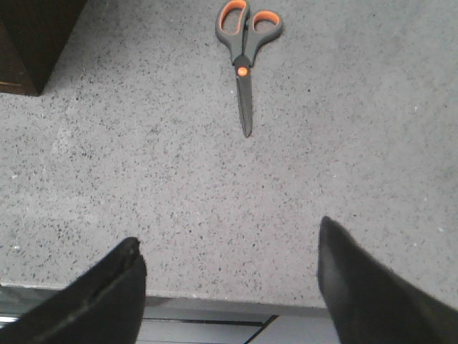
fingertip-to-scissors seen at (244, 43) distance (inches)	13
